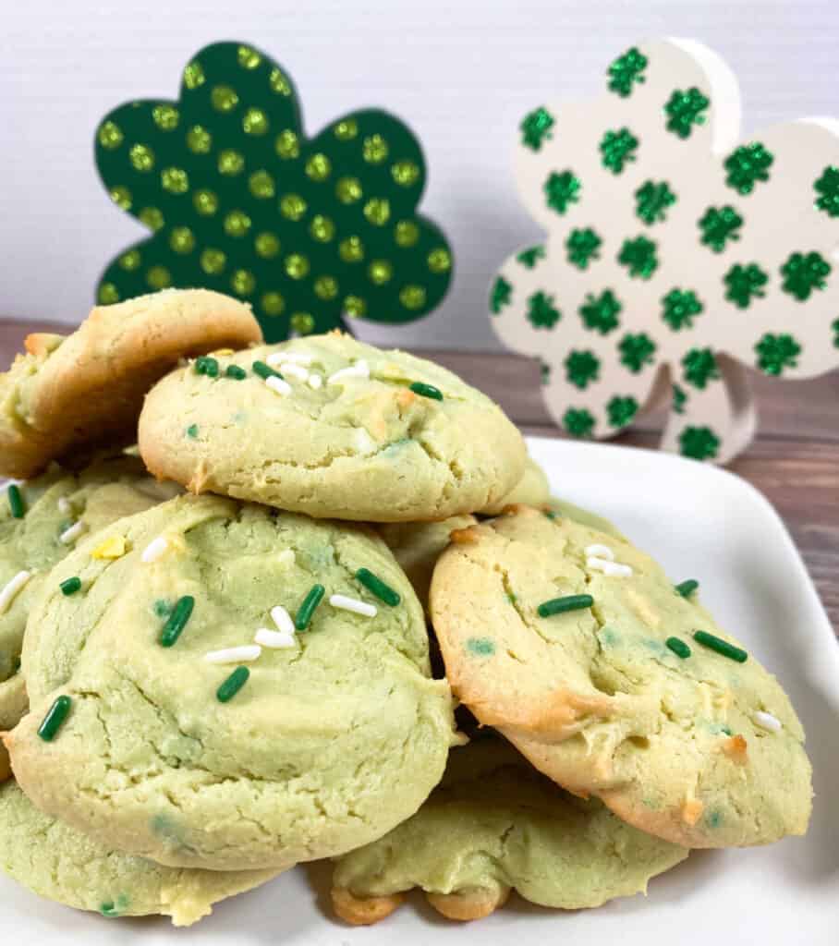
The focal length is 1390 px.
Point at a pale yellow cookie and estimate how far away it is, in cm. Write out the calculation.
Location: (332, 431)
Edge pixels: (142, 415), (525, 451)
Size in pixels = sqrt((525 - 142)^2 + (451 - 415)^2) = 385 px
True size ≈ 6.3 cm
Distance = focal length * true size / size in pixels = 1390 * 6.3 / 385 = 22.7 cm
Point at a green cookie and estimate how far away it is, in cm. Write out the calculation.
Location: (218, 720)
Edge pixels: (30, 685), (449, 694)
Size in pixels = sqrt((449 - 30)^2 + (694 - 685)^2) = 419 px
True size ≈ 6.2 cm
Distance = focal length * true size / size in pixels = 1390 * 6.2 / 419 = 20.6 cm
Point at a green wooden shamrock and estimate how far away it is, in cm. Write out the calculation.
Location: (272, 201)
Edge pixels: (98, 133), (450, 272)
Size in pixels = sqrt((450 - 98)^2 + (272 - 133)^2) = 378 px
True size ≈ 10.2 cm
Distance = focal length * true size / size in pixels = 1390 * 10.2 / 378 = 37.5 cm
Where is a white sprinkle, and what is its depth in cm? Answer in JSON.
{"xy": [235, 655], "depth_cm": 20.6}
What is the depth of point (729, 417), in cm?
36.1
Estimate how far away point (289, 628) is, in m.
0.21
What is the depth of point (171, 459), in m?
0.22
